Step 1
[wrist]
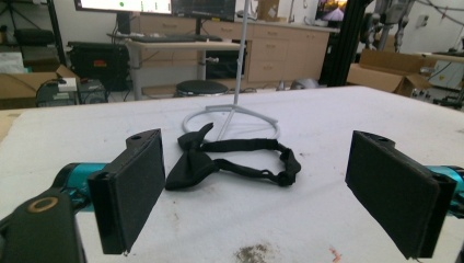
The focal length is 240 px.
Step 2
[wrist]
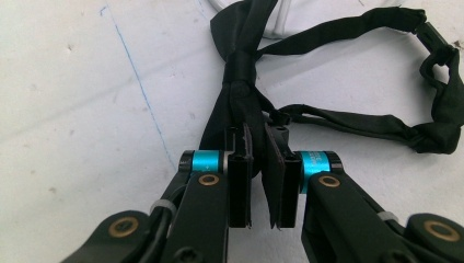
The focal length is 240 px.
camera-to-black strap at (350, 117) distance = 0.11 meters
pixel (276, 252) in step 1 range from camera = 0.16 meters
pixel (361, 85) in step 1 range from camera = 2.02 meters
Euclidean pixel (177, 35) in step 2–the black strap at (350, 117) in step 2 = 0.11 meters
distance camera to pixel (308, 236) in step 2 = 0.07 meters
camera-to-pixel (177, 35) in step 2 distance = 0.15 meters
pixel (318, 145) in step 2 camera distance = 0.12 meters
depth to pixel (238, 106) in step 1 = 0.41 meters
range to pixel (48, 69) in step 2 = 0.15 meters
